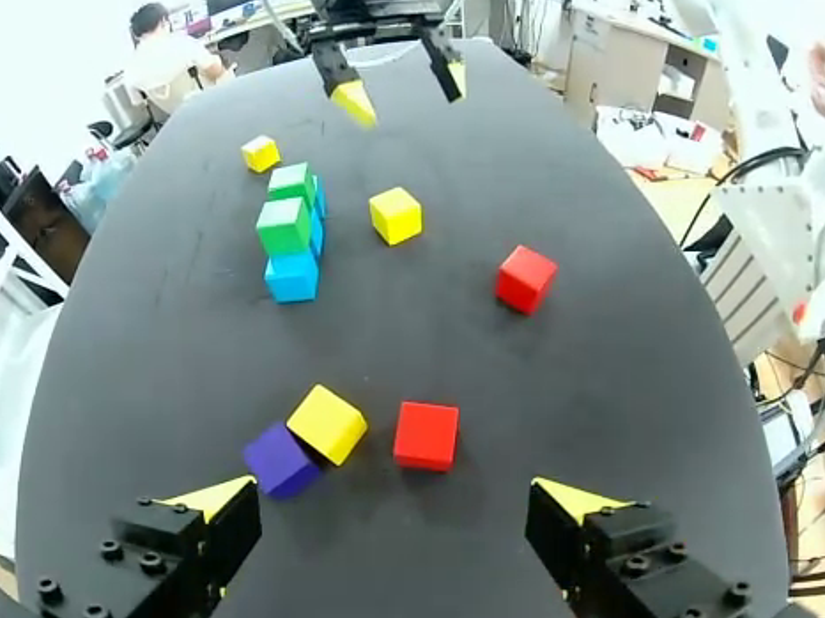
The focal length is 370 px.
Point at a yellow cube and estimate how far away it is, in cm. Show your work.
Pixel: (323, 420)
Opposite edges: (311, 447), (344, 401)
Apparent size = sqrt((344 - 311)**2 + (447 - 401)**2) = 57 px
Physical size ~ 3.1 cm
Distance = focal length * physical size / apparent size = 370 * 3.1 / 57 = 20.1 cm
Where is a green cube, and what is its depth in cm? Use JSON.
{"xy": [282, 224], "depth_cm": 23.4}
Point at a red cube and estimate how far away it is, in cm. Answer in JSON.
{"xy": [526, 273], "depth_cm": 23.1}
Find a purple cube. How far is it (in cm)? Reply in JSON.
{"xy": [275, 455], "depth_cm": 18.9}
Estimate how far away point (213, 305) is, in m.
0.284
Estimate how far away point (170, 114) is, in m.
1.525
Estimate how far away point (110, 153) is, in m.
1.380
